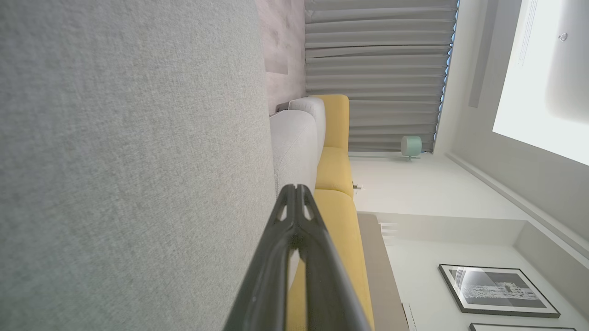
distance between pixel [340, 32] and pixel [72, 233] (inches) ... 149.8
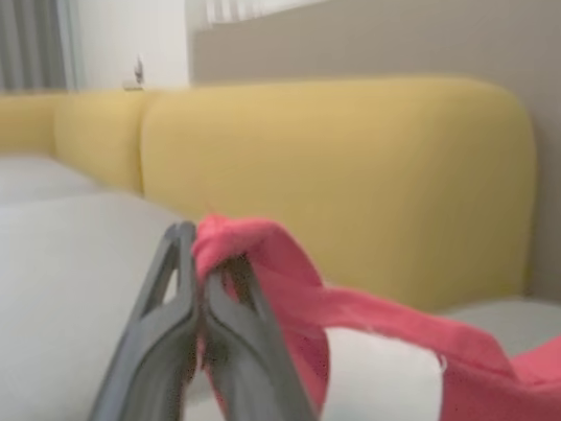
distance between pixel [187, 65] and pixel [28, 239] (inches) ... 43.9
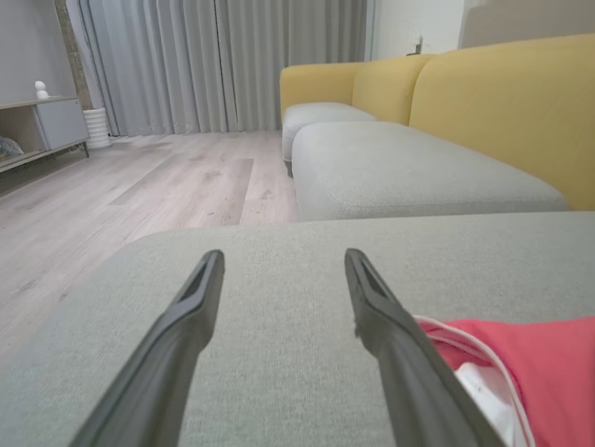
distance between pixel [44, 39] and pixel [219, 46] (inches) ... 62.5
